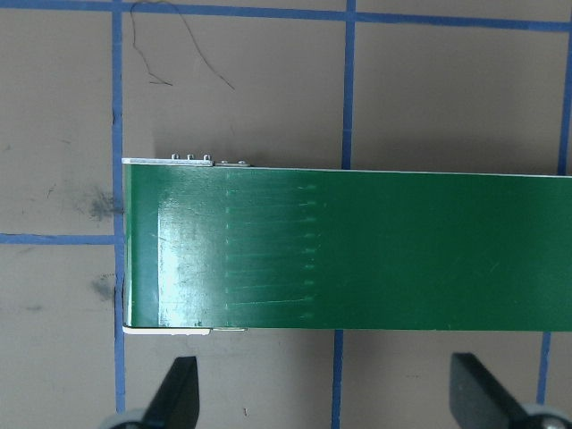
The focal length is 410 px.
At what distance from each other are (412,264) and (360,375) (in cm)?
16.0

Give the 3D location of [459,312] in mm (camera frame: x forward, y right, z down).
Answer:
(398, 164, 95)

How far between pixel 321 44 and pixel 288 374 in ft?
1.19

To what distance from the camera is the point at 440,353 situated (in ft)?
1.54

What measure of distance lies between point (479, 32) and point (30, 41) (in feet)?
1.54

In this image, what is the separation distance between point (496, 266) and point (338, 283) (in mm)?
154

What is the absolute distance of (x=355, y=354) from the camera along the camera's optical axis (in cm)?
46.6

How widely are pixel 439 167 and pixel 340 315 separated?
0.20 meters

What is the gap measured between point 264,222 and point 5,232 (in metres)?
0.28

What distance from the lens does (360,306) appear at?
0.39 meters

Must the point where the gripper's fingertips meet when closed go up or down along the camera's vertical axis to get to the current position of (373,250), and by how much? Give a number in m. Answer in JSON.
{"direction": "up", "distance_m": 0.024}

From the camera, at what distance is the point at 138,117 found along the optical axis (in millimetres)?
433

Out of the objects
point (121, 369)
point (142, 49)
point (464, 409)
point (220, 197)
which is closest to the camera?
point (464, 409)

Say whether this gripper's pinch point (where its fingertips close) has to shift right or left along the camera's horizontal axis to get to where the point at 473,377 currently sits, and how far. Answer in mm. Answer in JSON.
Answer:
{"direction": "right", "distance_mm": 45}

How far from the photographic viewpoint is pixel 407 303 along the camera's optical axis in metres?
0.39

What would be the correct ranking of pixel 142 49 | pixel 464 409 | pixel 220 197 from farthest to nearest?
pixel 142 49 → pixel 220 197 → pixel 464 409

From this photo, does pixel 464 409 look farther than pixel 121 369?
No

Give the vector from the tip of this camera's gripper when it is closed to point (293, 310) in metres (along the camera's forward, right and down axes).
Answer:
(0.228, -0.008, 0.032)

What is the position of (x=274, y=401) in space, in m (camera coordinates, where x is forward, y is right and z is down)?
(0.466, -0.017, 0.212)

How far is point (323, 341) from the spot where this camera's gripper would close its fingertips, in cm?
31.5

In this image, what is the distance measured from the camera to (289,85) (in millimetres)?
438

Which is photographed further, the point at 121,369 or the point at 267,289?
the point at 121,369

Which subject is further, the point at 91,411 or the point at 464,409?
the point at 91,411

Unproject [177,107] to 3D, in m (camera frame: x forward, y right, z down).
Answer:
(0.434, -0.118, -0.112)

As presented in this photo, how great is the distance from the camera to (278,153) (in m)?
0.44

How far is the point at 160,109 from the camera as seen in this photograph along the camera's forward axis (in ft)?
1.42

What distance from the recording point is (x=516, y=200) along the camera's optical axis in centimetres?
39.2
